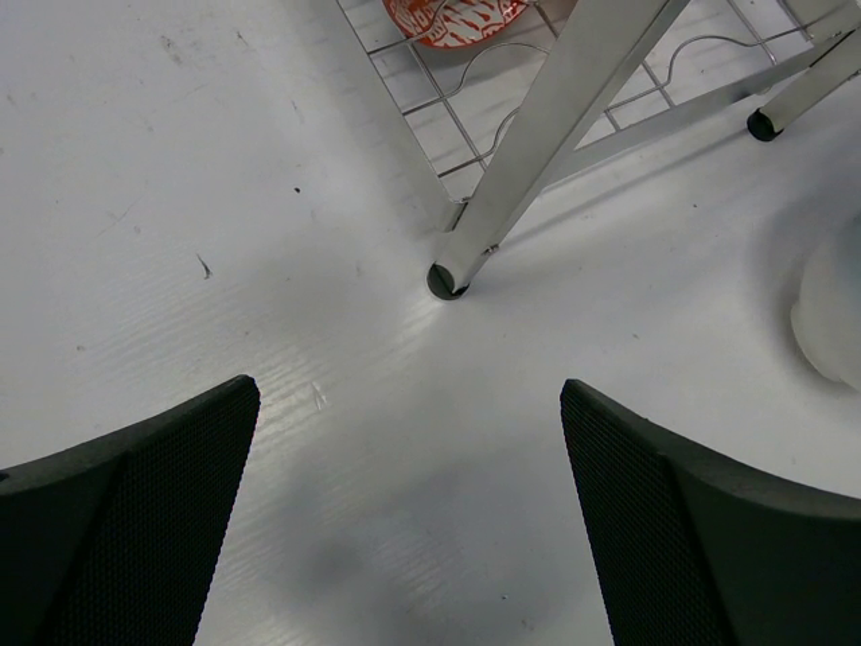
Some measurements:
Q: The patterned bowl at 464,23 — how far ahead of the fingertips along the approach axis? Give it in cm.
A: 23.7 cm more.
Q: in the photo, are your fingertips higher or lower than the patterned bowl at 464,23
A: In the photo, the fingertips appear lower than the patterned bowl at 464,23.
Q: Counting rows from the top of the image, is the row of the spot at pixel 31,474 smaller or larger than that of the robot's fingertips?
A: The row number is larger for the spot at pixel 31,474.
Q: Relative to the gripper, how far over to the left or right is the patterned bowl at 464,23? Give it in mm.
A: It comes to 23 mm right.
